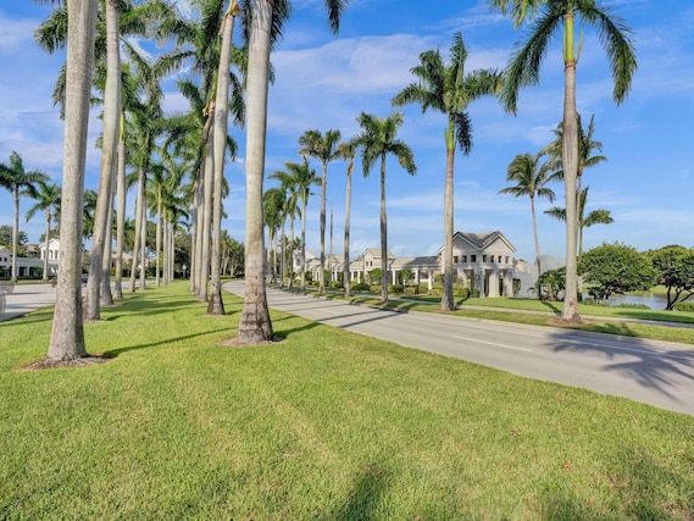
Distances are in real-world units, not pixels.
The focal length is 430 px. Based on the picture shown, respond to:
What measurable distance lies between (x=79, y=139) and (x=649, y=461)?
34.4 feet

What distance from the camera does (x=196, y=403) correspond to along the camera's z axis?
5661mm

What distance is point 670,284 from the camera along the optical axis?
31.4 metres

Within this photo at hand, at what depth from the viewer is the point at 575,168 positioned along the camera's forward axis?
16.3m

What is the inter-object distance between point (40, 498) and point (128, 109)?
82.6ft

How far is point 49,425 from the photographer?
4.89 meters

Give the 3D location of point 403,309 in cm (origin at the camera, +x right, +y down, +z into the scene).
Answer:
(325, 283, 2462)

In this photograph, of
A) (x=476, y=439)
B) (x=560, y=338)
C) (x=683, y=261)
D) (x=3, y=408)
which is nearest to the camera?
(x=476, y=439)

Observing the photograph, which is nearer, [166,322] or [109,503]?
[109,503]

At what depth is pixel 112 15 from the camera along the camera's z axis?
15.5 metres

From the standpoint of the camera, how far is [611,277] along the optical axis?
31936 millimetres

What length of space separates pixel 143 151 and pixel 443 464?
32054 mm

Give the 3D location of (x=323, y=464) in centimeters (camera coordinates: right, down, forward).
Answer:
(-21, 184, 388)

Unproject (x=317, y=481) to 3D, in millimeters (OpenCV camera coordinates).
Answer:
(-241, 1840, 3579)

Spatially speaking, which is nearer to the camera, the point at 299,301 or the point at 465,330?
the point at 465,330

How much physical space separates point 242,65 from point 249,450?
2344 cm

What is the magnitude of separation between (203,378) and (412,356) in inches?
162

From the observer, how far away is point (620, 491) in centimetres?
344

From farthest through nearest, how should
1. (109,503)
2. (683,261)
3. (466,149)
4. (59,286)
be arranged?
(683,261), (466,149), (59,286), (109,503)

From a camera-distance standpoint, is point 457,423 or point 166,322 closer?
point 457,423

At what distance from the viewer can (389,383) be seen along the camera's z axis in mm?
6551

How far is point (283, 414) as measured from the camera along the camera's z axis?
5.19 meters

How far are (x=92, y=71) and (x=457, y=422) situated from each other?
982 cm
